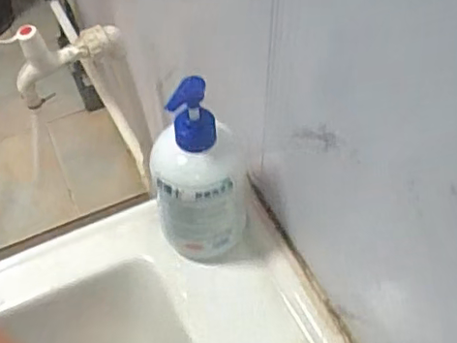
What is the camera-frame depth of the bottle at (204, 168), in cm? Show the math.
Opposite edges: (178, 83), (218, 261)
Actual size across the line of sight ≈ 14.5 cm
Size in pixels = sqrt((218 - 178)^2 + (261 - 83)^2) = 182 px
Focal length ≈ 580 px
Depth = focal length * actual size / size in pixels = 580 * 14.5 / 182 = 46.2 cm
